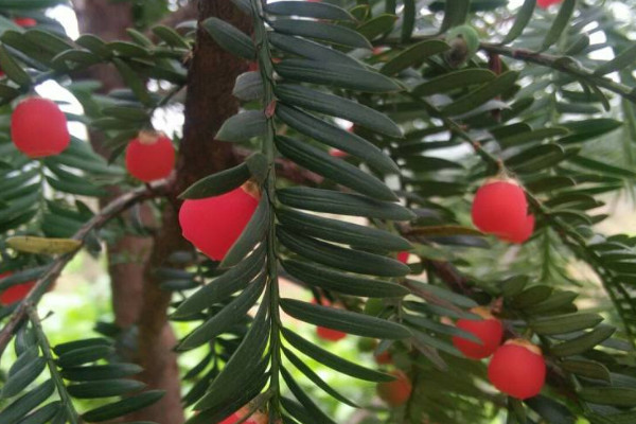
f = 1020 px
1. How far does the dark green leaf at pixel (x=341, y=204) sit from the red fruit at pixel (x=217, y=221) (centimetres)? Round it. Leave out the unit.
2
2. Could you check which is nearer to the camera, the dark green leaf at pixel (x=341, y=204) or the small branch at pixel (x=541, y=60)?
dark green leaf
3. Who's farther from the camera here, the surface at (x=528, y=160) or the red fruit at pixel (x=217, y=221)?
surface at (x=528, y=160)
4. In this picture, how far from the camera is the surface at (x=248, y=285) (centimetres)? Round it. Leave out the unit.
15
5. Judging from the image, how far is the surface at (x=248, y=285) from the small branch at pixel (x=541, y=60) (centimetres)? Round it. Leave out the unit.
8
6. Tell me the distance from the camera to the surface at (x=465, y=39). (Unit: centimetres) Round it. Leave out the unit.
18
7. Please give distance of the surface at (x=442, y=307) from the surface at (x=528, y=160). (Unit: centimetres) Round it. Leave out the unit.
4
